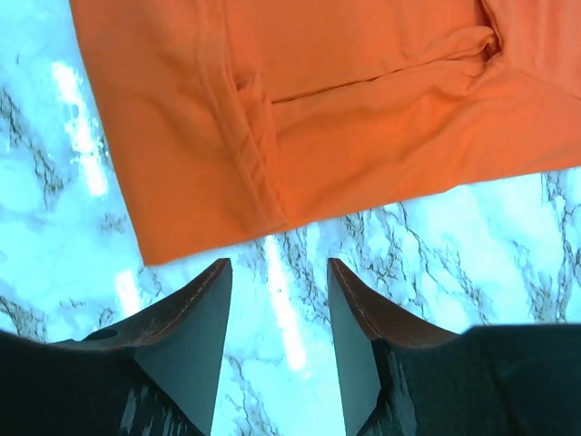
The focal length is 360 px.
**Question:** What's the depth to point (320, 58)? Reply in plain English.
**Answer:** The z-distance from the camera to point (320, 58) is 24.3 cm.

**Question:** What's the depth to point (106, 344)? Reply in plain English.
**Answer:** The z-distance from the camera to point (106, 344) is 6.4 cm.

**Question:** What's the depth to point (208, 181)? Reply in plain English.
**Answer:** The z-distance from the camera to point (208, 181) is 22.5 cm.

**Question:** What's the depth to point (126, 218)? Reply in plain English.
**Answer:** The z-distance from the camera to point (126, 218) is 23.1 cm.

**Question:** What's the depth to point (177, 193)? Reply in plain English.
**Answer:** The z-distance from the camera to point (177, 193) is 22.3 cm.

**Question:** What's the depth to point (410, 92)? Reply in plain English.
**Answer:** The z-distance from the camera to point (410, 92) is 25.5 cm.

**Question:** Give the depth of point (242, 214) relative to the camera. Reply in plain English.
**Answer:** Point (242, 214) sits 23.2 cm from the camera.

